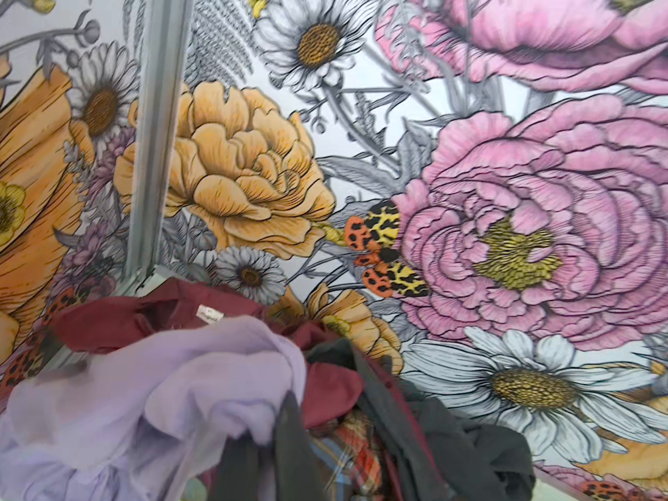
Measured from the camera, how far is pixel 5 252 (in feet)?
0.96

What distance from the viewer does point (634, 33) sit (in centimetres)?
35.0

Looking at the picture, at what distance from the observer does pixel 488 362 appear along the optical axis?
1.967 feet

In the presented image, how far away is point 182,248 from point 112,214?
0.15 meters

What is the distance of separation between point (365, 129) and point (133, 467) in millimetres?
390

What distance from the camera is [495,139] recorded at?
1.365 ft

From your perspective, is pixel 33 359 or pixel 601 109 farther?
pixel 33 359

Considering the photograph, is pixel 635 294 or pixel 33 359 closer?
pixel 33 359

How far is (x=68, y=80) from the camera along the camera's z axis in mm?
278

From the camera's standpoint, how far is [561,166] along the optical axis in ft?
1.39

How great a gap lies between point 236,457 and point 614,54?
1.455 ft

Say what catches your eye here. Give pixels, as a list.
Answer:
- cloth (157, 401)

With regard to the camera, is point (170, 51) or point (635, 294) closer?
point (170, 51)

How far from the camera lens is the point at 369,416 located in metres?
0.45

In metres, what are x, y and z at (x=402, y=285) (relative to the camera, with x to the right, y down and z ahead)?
(0.093, 0.044, 0.551)

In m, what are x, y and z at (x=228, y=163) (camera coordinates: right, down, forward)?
(-0.154, -0.118, 0.485)

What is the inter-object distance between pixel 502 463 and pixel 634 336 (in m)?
0.24

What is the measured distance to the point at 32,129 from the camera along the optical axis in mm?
263
